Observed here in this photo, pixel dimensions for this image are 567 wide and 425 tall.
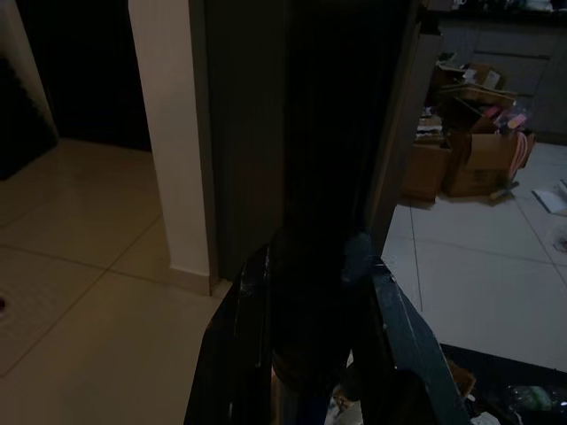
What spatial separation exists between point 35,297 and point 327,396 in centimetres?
114.6

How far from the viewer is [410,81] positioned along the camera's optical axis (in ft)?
2.141

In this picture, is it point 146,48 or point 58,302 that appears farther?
point 58,302

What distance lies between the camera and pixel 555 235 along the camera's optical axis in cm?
132.7

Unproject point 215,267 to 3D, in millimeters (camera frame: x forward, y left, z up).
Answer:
(993, 193, -155)

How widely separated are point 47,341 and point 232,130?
0.697 m

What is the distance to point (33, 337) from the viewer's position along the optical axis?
882 mm

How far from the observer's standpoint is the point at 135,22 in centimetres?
65.7

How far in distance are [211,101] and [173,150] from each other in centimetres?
14.1

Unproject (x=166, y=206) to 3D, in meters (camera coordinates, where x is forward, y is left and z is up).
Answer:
(0.886, 0.294, 0.014)

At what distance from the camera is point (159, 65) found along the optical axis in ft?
2.290

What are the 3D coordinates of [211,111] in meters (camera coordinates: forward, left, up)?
(0.789, 0.163, 0.225)

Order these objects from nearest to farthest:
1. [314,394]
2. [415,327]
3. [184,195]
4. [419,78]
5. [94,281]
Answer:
[415,327] < [314,394] < [419,78] < [184,195] < [94,281]

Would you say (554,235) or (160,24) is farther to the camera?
(554,235)

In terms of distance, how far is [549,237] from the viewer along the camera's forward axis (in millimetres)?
1333

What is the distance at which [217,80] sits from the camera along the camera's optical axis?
74.6cm

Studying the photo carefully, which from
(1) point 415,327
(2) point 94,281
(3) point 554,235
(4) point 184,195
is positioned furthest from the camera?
(3) point 554,235

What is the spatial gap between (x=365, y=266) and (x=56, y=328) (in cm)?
106.9

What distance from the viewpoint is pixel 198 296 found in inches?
39.81

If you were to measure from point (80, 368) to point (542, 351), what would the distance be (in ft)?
3.774

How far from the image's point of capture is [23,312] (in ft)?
3.089

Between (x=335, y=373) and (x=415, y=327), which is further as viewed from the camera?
(x=335, y=373)

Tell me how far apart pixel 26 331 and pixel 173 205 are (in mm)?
497
